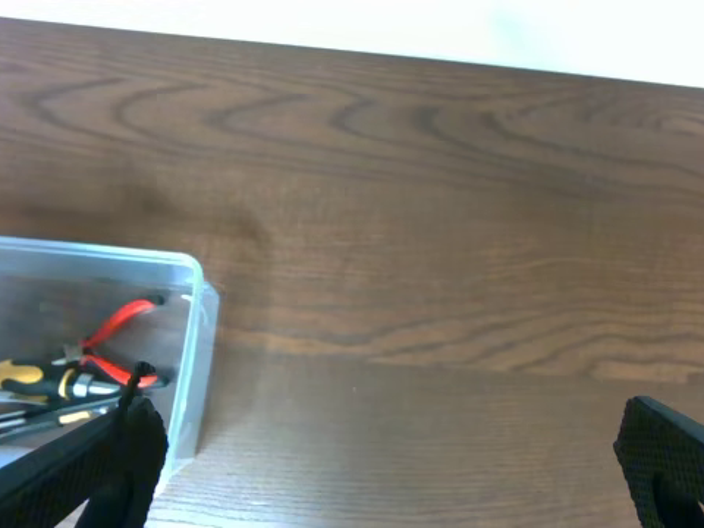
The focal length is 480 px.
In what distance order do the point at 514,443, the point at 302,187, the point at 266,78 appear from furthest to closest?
the point at 266,78
the point at 302,187
the point at 514,443

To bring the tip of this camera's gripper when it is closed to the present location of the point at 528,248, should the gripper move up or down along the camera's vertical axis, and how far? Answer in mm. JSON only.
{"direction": "up", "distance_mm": 51}

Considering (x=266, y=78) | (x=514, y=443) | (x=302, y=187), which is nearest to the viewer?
(x=514, y=443)

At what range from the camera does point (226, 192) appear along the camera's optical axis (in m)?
0.51

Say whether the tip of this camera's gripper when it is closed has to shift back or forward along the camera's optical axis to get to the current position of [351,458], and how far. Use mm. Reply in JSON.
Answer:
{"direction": "forward", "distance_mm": 350}

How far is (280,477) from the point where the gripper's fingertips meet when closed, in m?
0.39

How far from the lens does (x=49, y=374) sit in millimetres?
438

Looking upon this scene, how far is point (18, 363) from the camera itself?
455 millimetres

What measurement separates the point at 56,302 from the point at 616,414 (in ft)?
1.84

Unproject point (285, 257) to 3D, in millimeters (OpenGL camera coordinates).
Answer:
(-67, 7, -495)

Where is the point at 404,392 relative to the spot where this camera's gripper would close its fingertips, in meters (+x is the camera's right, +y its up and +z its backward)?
(0.044, -0.090, -0.364)

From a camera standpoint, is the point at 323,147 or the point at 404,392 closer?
the point at 404,392

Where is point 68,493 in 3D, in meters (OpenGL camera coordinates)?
(-0.041, -0.033, -0.072)

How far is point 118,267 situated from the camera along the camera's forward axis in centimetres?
42.8

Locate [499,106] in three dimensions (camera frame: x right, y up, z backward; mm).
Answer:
(171, 182, -536)

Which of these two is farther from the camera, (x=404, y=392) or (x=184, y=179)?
(x=184, y=179)

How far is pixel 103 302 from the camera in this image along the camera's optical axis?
0.48 m

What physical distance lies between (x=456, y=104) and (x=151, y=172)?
34.4 centimetres

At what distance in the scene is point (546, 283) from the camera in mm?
483

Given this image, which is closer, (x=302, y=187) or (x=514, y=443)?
(x=514, y=443)

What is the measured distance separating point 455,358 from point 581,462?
0.15 meters

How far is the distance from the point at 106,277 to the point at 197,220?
0.338ft

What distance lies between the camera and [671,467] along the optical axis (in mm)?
75

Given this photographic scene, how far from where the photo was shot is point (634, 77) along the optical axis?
540mm

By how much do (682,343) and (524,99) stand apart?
0.32 metres

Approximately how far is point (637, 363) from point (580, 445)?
10.3cm

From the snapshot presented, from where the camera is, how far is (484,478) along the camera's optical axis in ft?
1.43
